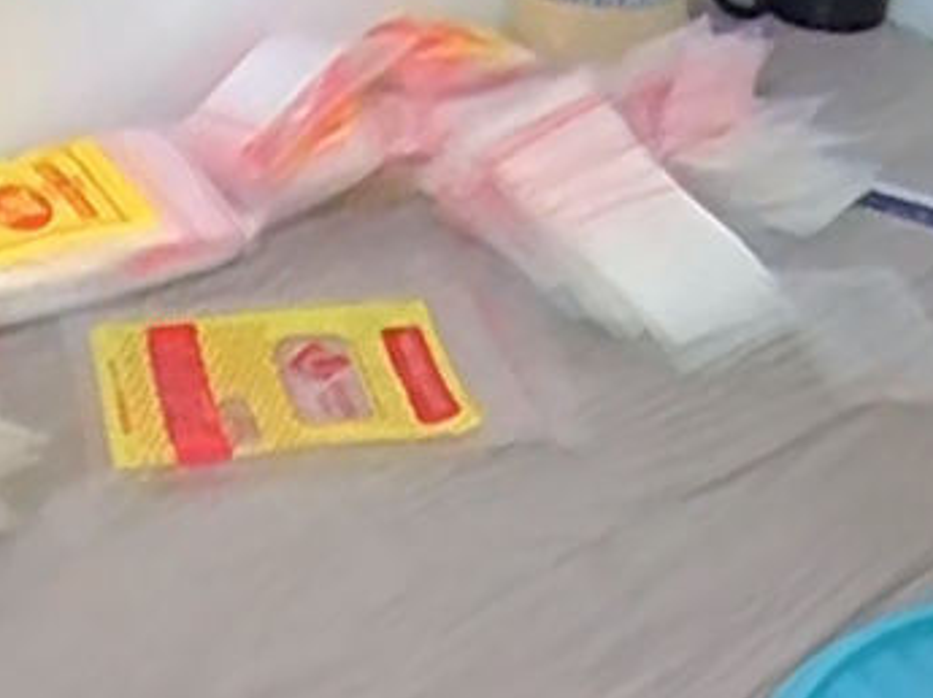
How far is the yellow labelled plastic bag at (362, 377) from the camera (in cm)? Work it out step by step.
Endpoints: (97, 398), (559, 362)
True size ≈ 16.8 cm
Size in pixels = √((559 − 97)² + (398 − 362)²) = 463 px
Focal length ≈ 1840 px
Depth = focal length × true size ÷ size in pixels = 1840 × 16.8 ÷ 463 = 66.8 cm
